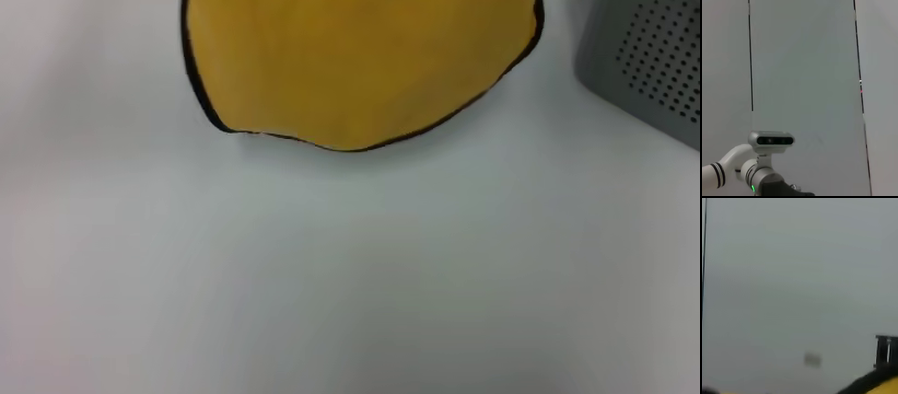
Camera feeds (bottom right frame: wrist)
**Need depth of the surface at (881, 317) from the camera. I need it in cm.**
93.6 centimetres

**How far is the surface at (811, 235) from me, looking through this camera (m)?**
0.917 metres

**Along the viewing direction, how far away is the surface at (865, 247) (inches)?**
36.3 inches

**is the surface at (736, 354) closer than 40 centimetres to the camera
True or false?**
false

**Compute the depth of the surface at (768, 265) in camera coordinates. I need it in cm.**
92.1 centimetres

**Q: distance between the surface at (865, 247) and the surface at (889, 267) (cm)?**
5.1 centimetres

